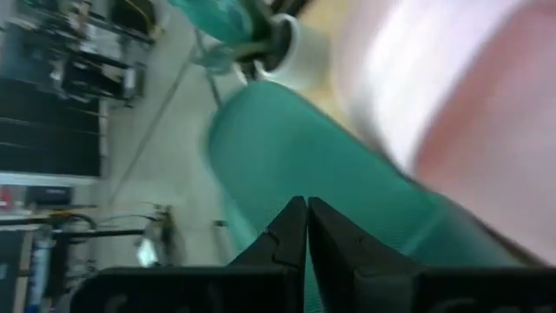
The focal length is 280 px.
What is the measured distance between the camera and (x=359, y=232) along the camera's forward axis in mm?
74

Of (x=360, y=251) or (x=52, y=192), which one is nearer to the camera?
(x=360, y=251)

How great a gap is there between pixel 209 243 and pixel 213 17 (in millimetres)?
2247

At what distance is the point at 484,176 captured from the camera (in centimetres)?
13.3

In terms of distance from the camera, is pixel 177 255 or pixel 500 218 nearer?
pixel 500 218

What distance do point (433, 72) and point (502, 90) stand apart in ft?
0.13

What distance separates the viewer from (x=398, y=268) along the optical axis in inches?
2.23

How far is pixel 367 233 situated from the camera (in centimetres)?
7.3

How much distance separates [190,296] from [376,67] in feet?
0.45

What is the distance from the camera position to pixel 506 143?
0.427 feet

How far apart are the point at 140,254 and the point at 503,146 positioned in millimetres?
3446

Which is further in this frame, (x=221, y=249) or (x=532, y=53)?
(x=221, y=249)

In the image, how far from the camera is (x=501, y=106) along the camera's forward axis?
0.430ft

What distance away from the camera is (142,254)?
2978 mm

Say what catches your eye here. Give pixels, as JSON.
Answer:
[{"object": "teal slide", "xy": [295, 156]}]

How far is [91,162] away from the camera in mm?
4415

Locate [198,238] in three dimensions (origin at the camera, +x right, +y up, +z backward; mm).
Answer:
(-740, -712, -2537)

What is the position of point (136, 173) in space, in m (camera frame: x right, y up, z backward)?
(-1.952, -0.186, -3.808)
